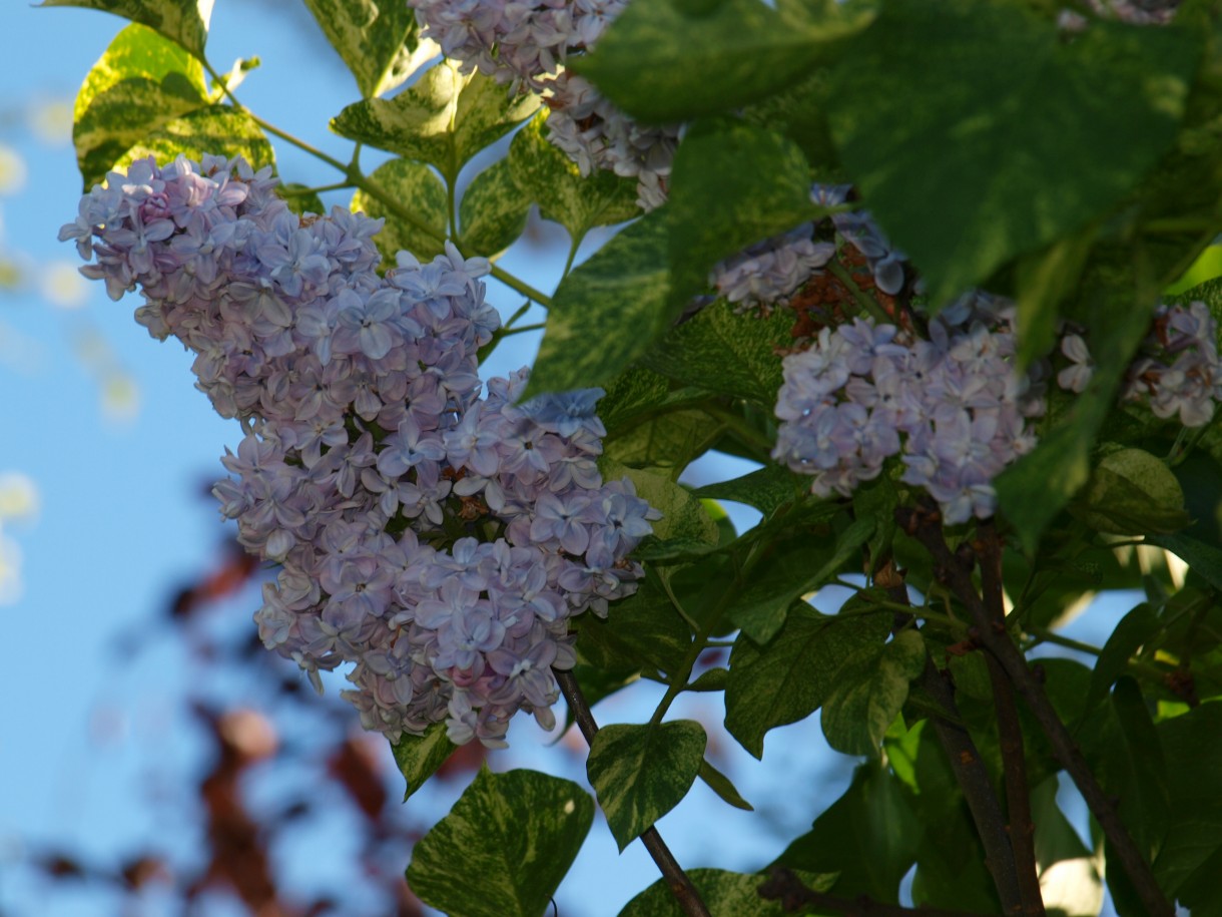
what's the real distance the green foliage near (643, 772) to the green leaf near (437, 118)
=> 225 mm
how wide is the green foliage near (643, 772), more than 60 mm? (Y/N)
=> N
Give me the range from the camera to the green leaf near (437, 118).
=> 671 mm
Distance of the green foliage near (643, 772) from the lens?
=> 571 mm
